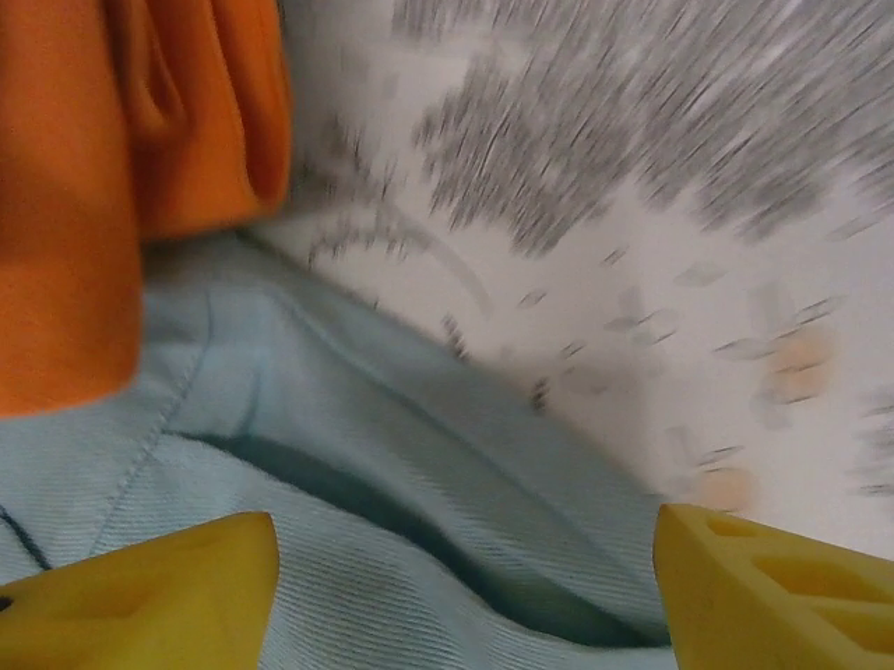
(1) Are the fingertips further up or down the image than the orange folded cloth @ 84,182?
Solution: down
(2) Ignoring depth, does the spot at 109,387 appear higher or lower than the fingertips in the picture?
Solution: higher
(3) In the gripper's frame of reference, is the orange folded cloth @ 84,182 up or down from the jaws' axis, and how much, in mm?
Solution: up: 57 millimeters
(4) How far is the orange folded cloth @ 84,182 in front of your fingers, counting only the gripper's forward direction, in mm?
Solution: 17 millimeters
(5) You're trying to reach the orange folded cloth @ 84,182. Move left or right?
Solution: left
